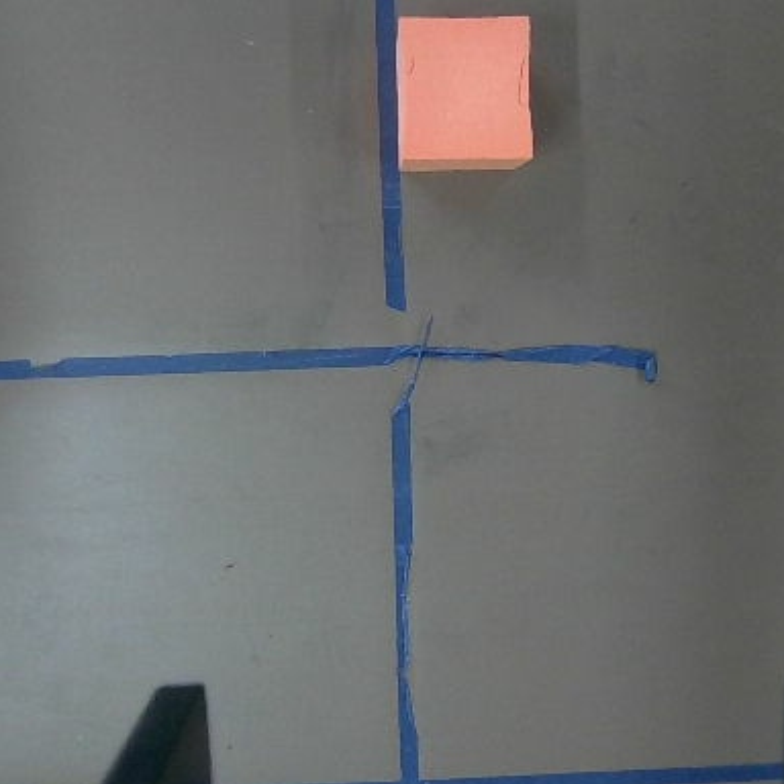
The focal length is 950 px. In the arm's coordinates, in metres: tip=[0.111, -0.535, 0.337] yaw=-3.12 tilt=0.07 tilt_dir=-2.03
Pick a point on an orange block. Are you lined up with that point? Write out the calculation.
Orange block: pixel (464, 66)
Going straight down, the gripper lands at: (428, 445)
Error right in the picture: about 0.019 m
Error up in the picture: about 0.179 m
Picture right, in the arm's axes = (cos(yaw), sin(yaw)) = (cos(-3.12), sin(-3.12)) = (-1.000, -0.022)
Picture up, in the arm's axes = (-sin(yaw), cos(yaw)) = (0.022, -1.000)
Move = error right * picture right + error up * picture up = 0.019 * (-1.000, -0.022) + 0.179 * (0.022, -1.000) = (-0.015, -0.179) m
Target = tip + move = (0.111, -0.535) + (-0.015, -0.179) = (0.096, -0.714) m
Distance to move = sqrt((-0.015)^2 + (-0.179)^2) = 0.180 m
Lined up (within 0.02 m)? 0.180 >= 0.02, so no
